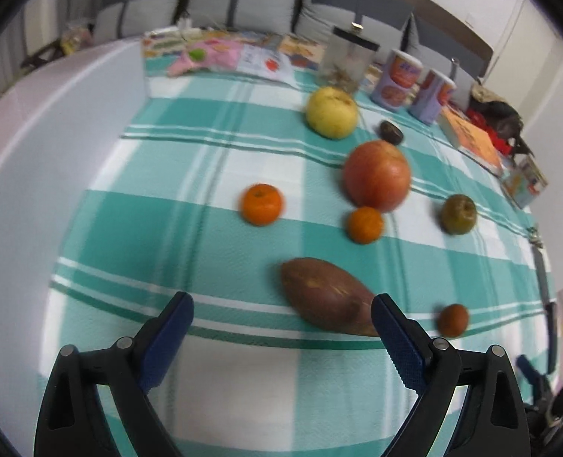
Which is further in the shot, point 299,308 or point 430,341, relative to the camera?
point 299,308

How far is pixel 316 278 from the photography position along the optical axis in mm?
132

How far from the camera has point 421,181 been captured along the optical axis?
263 mm

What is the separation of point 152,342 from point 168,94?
13.01 inches

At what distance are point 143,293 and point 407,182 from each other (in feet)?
0.753

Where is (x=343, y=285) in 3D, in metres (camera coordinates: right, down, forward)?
(0.037, 0.034, 0.131)

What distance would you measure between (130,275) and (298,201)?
0.150 m

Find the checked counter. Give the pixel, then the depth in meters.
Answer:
(208, 225), 0.173 meters

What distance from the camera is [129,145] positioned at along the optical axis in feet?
0.663

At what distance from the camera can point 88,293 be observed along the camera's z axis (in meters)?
0.122

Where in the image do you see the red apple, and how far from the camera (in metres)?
(376, 176), 0.177 metres

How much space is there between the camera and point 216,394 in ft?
0.370

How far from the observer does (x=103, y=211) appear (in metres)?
0.158

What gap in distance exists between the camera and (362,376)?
133mm

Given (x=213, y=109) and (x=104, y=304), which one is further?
(x=213, y=109)

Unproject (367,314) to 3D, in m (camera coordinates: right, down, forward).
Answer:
(0.053, 0.053, 0.128)

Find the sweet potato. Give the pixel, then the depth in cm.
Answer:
[331,297], 12.8 cm

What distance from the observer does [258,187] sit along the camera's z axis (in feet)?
0.562

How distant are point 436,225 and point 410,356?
21.4cm
